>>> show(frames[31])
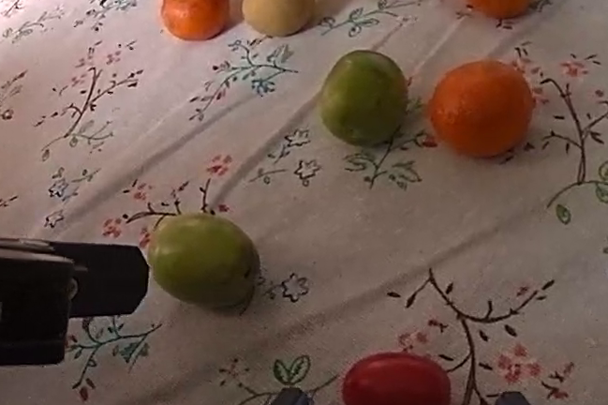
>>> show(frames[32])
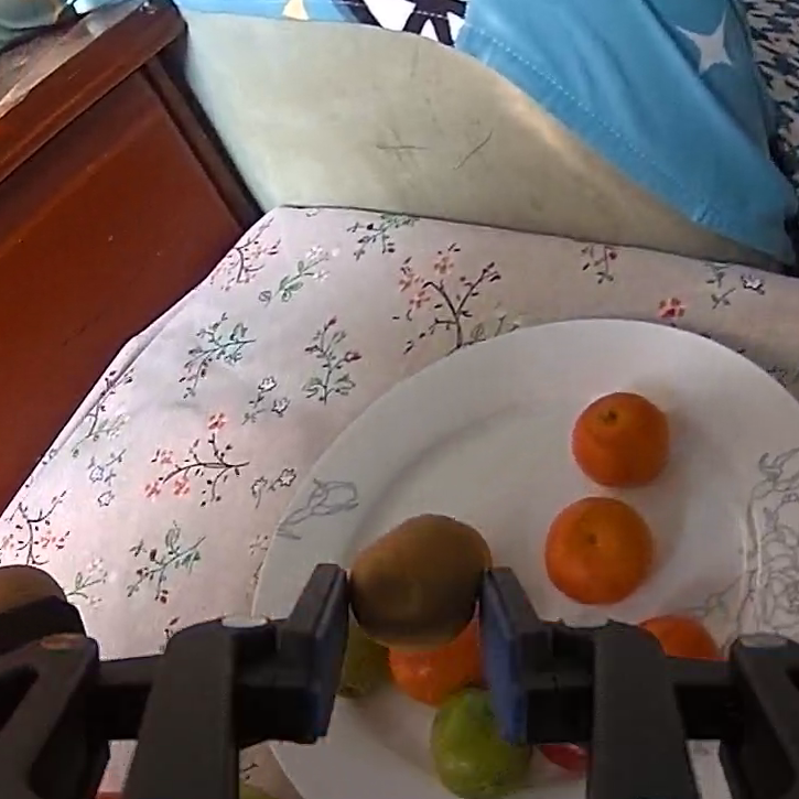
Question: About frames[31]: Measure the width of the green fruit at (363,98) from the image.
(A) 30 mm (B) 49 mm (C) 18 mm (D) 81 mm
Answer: (A) 30 mm

